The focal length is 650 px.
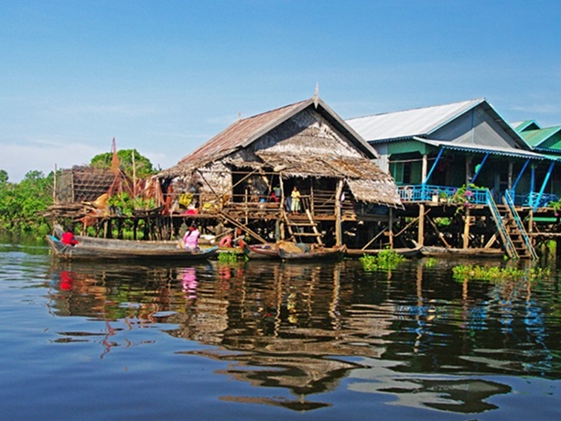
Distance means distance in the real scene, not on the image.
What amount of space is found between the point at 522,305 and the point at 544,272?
287 inches

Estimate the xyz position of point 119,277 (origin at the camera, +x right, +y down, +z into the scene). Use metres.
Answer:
(-3.50, 1.46, 14.23)

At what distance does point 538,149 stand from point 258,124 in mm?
12030

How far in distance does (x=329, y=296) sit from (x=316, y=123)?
12531mm

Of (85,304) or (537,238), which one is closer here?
(85,304)

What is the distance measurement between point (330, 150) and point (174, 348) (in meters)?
17.3

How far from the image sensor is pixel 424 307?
1086 centimetres

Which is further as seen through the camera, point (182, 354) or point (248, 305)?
point (248, 305)

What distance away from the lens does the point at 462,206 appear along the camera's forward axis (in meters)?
23.7

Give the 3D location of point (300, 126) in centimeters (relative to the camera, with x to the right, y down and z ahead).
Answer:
(73, -302, 2335)

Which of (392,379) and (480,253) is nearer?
(392,379)

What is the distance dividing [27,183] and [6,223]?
9222 millimetres

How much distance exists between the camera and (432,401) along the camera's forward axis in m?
5.56

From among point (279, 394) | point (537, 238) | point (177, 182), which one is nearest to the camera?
point (279, 394)

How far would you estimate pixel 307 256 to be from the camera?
63.0 feet

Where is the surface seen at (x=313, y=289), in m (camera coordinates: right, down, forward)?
(0.67, 1.60, 13.10)

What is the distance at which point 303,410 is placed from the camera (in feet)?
17.2

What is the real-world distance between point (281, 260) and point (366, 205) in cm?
537

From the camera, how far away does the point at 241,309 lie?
10196mm

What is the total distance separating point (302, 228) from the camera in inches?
907

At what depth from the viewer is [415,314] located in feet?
33.2

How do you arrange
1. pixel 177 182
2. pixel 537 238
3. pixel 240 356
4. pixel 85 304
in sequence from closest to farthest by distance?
pixel 240 356
pixel 85 304
pixel 177 182
pixel 537 238

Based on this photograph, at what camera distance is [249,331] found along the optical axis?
838cm
